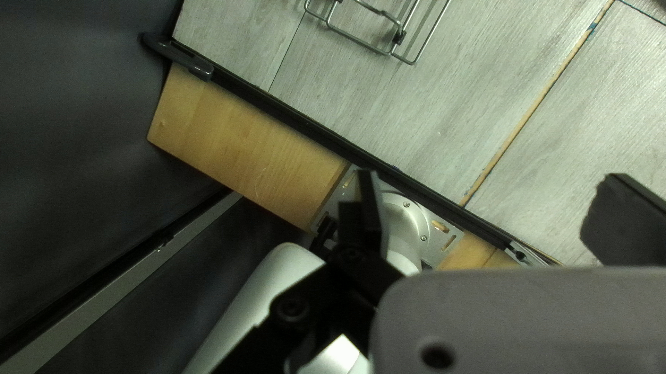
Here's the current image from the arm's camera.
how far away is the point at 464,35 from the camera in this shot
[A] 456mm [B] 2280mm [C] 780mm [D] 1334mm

A

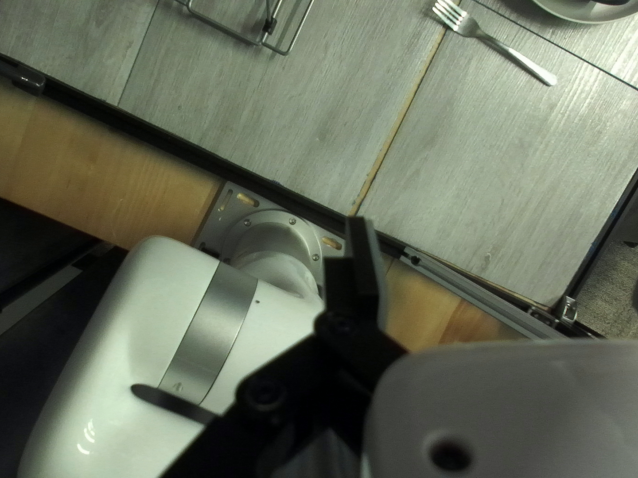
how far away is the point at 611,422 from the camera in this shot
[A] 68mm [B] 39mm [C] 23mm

A

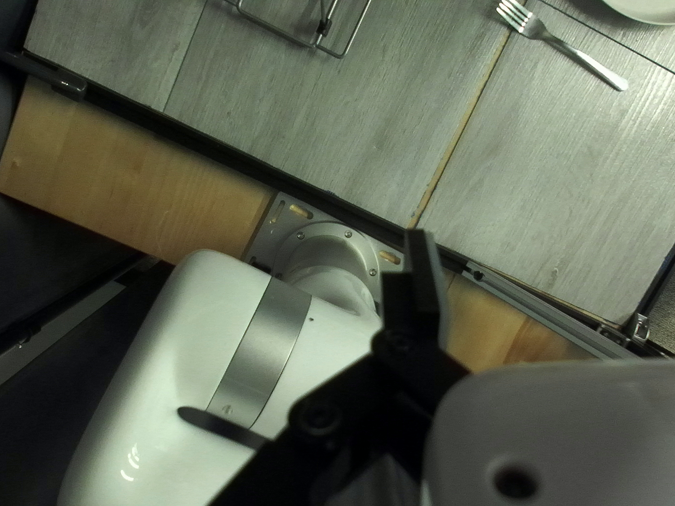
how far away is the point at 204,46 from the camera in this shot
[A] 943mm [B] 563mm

B

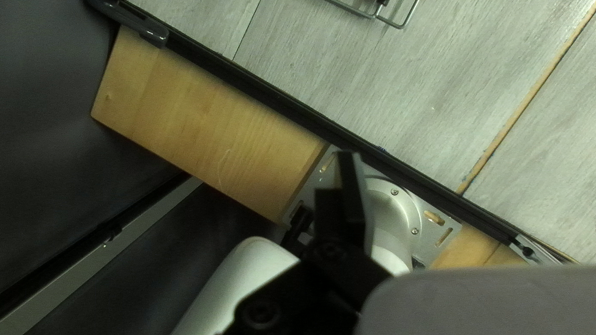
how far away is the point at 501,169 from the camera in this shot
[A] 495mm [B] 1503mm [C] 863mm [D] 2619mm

A

